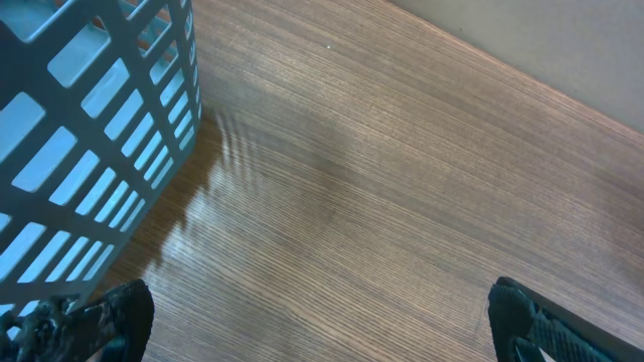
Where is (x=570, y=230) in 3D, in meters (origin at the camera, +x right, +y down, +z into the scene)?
(0.261, 0.052, 0.343)

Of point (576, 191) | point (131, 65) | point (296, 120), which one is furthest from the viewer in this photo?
point (576, 191)

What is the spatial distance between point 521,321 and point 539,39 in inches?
16.11

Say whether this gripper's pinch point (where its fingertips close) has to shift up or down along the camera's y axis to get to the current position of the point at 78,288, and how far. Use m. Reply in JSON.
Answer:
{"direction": "down", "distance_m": 0.034}

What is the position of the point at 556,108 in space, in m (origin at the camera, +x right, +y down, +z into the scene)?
(0.288, -0.091, 0.399)

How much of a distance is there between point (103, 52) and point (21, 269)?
102mm

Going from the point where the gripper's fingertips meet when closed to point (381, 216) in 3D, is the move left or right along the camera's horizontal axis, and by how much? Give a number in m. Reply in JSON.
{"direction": "right", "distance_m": 0.057}

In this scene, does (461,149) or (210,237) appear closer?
(210,237)

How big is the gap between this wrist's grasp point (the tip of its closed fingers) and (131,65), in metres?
0.136

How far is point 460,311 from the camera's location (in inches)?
11.67

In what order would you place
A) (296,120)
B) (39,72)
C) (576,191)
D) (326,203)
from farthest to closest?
(576,191) > (296,120) > (326,203) > (39,72)

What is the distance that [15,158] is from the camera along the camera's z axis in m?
0.111

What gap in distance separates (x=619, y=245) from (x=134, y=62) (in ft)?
1.529

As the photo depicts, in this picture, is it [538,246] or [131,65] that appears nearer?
[131,65]

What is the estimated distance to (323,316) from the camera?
27.7 centimetres

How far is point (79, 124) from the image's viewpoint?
13.4cm

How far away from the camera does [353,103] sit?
357 mm

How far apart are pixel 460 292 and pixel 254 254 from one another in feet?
0.632

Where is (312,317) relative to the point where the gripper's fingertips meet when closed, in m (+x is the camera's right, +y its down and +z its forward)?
(-0.009, 0.081, 0.181)

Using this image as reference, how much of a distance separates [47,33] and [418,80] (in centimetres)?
34.9

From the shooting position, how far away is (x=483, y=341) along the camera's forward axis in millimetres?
290

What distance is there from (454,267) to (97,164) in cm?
29.4

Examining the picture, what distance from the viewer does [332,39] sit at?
1.256ft

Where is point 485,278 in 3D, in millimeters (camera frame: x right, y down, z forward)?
(155, 92, 311)

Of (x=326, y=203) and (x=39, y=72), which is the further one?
(x=326, y=203)

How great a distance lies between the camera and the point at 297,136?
1.092ft

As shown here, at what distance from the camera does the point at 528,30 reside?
1.218 feet
